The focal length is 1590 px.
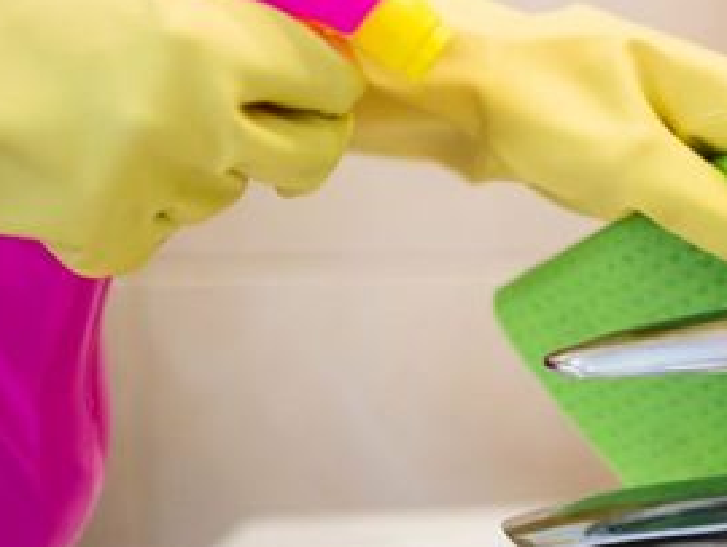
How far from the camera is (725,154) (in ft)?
1.45

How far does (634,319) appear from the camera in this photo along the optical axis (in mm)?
472

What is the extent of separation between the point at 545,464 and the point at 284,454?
13 centimetres

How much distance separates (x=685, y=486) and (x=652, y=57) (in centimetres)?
13

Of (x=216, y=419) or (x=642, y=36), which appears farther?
(x=216, y=419)

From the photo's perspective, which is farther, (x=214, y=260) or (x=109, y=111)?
(x=214, y=260)

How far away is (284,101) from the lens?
40 centimetres

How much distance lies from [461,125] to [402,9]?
0.08 metres

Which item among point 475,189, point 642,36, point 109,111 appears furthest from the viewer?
point 475,189

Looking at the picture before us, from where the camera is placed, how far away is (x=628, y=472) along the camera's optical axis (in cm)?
52

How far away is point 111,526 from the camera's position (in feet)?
2.55

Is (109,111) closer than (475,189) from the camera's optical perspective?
Yes

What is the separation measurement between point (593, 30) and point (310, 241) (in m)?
0.33

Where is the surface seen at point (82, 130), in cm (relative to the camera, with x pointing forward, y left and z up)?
(37, 6, 3)

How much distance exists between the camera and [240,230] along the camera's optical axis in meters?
0.76

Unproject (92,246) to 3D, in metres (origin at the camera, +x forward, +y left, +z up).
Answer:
(0.38, 0.07, 0.01)

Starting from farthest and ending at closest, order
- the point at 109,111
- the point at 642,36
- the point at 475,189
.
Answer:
1. the point at 475,189
2. the point at 642,36
3. the point at 109,111

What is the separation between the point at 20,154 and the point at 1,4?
0.03 meters

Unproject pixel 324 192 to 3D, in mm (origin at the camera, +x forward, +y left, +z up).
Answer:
(757, 19, 38)

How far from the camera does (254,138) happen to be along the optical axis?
0.39 metres

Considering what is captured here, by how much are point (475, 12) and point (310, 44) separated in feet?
0.29

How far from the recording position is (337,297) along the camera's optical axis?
2.50 feet

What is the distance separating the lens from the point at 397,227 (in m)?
0.76
